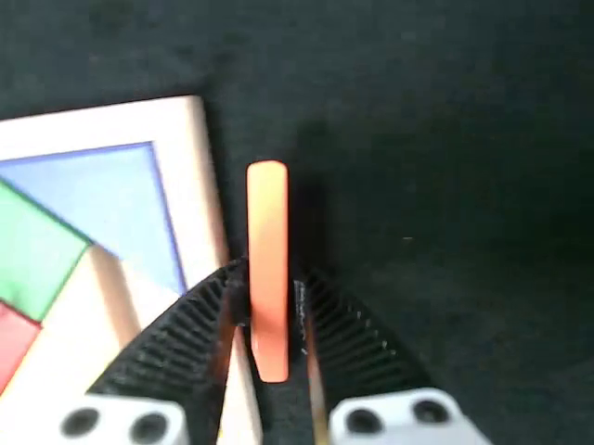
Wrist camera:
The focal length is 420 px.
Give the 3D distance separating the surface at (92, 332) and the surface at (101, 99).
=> Roughly 75 millimeters.
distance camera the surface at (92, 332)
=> Roughly 138 millimeters.
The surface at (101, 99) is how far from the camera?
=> Roughly 113 millimeters.
